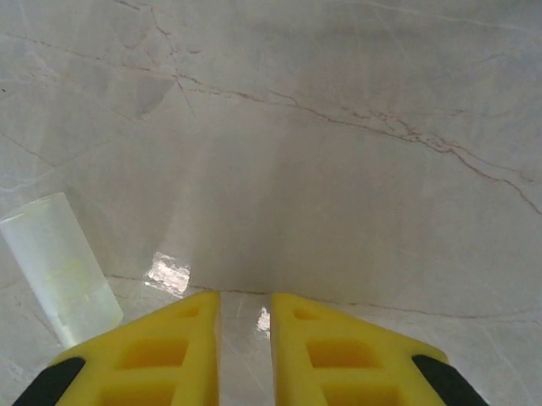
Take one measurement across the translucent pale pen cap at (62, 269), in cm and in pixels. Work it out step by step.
Actual size ≈ 1.7 cm
Opposite edges: (30, 285), (94, 254)
Apparent size = √((94 − 30)² + (285 − 254)²) = 71 px
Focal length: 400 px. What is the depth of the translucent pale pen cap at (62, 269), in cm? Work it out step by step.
Distance = focal length × actual size ÷ apparent size = 400 × 1.7 ÷ 71 = 9.6 cm
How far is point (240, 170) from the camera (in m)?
0.089
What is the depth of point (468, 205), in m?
0.083
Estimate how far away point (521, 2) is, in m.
0.071
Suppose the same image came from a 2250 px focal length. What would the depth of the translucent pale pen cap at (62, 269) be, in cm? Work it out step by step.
Distance = focal length × actual size ÷ apparent size = 2250 × 1.7 ÷ 71 = 53.9 cm
